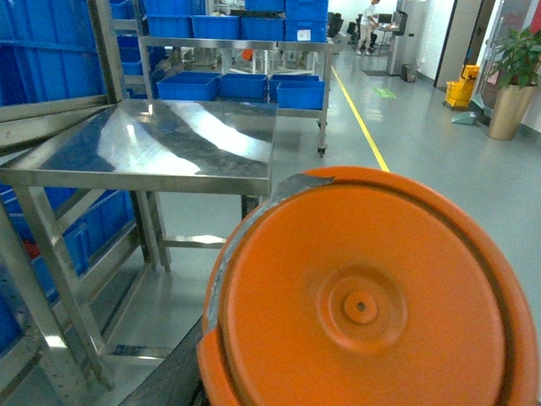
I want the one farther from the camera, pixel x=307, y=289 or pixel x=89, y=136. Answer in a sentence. When pixel x=307, y=289 and pixel x=89, y=136 are compared by camera distance, the farther is pixel x=89, y=136.
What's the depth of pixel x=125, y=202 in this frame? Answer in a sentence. The camera depth at pixel x=125, y=202 is 1464 millimeters.
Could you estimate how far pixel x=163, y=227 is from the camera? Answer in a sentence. Pixel x=163, y=227 sits 1453 millimeters from the camera.
